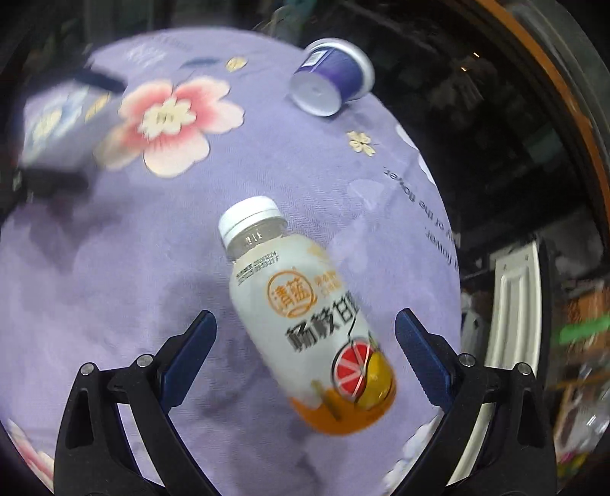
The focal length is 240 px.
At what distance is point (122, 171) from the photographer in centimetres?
15.2

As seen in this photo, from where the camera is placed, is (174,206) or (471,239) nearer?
(174,206)

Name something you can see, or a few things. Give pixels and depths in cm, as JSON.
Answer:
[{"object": "white drink bottle", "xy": [305, 316], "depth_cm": 10.3}, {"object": "purple flowered tablecloth", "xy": [133, 267], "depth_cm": 13.4}]

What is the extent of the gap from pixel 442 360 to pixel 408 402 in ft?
0.442

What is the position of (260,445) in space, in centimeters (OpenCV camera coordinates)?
(-3.1, 13.7, 11.7)

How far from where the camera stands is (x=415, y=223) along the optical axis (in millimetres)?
227

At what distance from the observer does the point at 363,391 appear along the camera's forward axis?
96mm

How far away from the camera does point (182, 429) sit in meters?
0.105

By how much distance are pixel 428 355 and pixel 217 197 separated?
171mm

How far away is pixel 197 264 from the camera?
150 millimetres

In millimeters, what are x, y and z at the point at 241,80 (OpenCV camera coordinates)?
(-81, -208, 233)

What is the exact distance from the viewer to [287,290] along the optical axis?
0.105 metres

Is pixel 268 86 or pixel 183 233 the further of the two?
pixel 268 86

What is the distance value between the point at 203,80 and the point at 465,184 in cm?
133.2

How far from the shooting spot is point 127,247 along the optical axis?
0.447 feet

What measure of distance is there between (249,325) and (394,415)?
0.495 ft

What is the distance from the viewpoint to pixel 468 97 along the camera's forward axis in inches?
40.27

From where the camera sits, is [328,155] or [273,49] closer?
[328,155]
